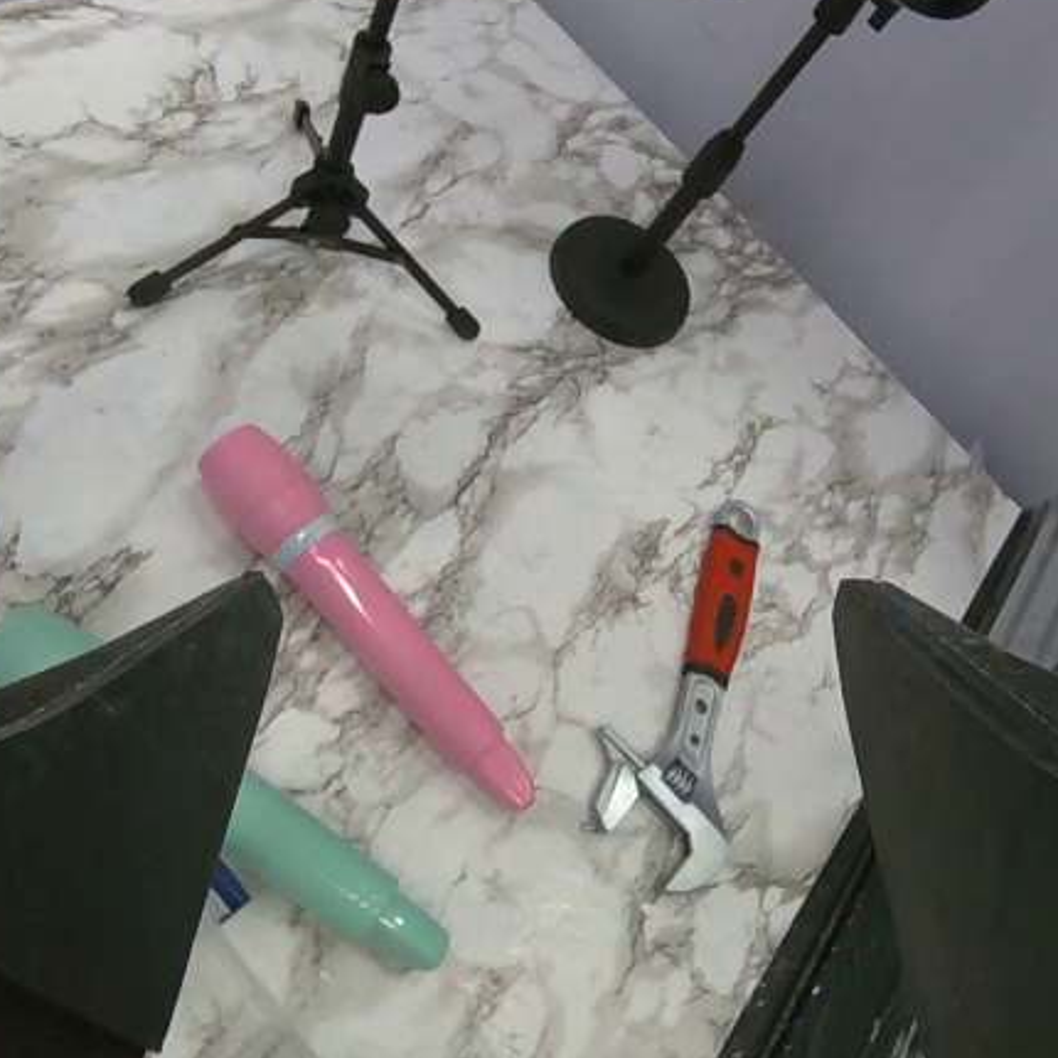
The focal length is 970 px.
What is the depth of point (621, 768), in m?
0.520
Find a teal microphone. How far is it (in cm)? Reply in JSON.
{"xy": [276, 842], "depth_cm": 40.5}
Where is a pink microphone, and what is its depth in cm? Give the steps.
Position in the image: (264, 493)
Opposite edges: (217, 441), (533, 789)
Apparent size = sqrt((533 - 217)^2 + (789 - 441)^2) = 470 px
Actual size: about 23.1 cm
Depth = focal length * actual size / apparent size = 970 * 23.1 / 470 = 47.7 cm
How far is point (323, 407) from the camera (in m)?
0.548
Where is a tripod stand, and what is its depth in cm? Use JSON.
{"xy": [326, 190], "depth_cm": 53.9}
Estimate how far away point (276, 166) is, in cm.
61.3
